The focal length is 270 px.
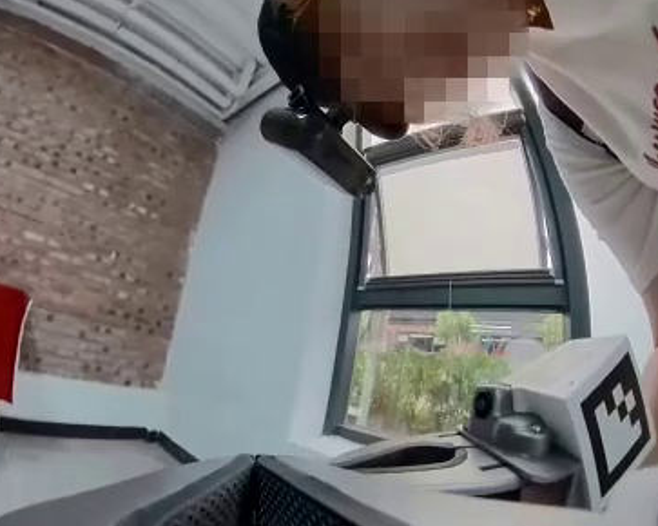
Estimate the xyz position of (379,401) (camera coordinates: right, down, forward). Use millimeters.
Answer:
(258, 621, 1176)

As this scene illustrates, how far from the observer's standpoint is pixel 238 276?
1.44 metres

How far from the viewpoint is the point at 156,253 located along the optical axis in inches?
64.15

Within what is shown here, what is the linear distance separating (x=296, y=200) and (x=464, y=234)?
0.82 metres

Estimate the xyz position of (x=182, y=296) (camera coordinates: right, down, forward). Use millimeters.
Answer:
(-1026, 214, 1727)

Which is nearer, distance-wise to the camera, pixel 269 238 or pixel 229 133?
pixel 269 238

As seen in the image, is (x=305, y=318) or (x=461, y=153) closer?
(x=305, y=318)

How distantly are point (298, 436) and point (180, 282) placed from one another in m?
1.38

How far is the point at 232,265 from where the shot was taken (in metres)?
1.50

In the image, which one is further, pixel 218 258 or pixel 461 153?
pixel 218 258

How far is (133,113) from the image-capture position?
158.3cm

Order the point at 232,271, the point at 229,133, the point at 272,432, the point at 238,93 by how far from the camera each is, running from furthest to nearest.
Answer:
the point at 229,133 → the point at 238,93 → the point at 232,271 → the point at 272,432

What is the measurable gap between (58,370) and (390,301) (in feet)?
5.95

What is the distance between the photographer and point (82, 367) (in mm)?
1070

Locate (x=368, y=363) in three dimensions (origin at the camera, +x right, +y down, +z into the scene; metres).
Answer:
(0.207, 0.475, 1.282)

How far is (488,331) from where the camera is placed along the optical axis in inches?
42.56

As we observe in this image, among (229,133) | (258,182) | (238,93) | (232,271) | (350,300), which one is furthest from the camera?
(229,133)

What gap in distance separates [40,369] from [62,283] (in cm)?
51.4

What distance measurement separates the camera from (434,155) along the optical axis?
4.925 ft

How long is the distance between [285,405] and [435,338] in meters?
0.71

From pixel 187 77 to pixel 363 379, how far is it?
91.54 inches

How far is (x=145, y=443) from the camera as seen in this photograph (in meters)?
1.18

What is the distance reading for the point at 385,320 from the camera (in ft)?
4.38
